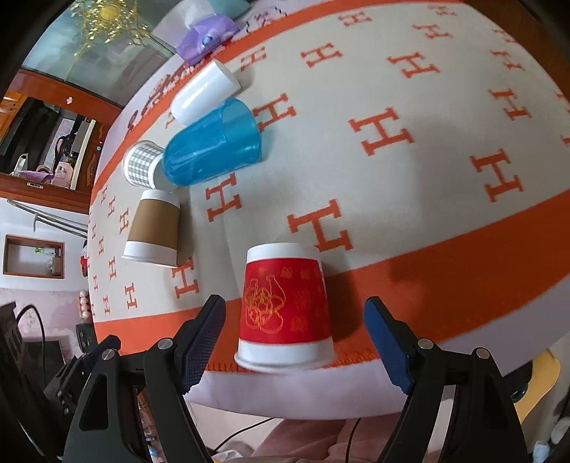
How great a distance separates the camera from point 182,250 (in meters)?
0.240

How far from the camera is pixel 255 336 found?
0.387 feet

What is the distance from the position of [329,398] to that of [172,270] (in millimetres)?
230

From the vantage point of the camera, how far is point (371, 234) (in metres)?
0.160

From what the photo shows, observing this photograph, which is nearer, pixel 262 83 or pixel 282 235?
pixel 282 235

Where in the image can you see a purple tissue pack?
(207,36)

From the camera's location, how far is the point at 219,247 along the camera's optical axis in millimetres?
216

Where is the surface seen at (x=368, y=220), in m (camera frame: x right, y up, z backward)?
(0.058, 0.018, -0.162)

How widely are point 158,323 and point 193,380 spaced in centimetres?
24.6

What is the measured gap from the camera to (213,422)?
36.96 inches

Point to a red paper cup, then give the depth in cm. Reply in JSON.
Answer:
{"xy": [285, 310], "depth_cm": 11.9}

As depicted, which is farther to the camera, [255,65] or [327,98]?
[255,65]

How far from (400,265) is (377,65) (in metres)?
0.215

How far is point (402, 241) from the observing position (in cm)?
15.0

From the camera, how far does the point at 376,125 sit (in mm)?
165

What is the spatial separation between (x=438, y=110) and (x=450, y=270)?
0.480 feet

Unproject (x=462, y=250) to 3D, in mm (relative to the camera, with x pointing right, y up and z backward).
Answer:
(128, -5, -129)

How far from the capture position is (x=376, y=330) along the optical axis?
96 millimetres

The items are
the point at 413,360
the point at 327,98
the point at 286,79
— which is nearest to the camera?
the point at 413,360
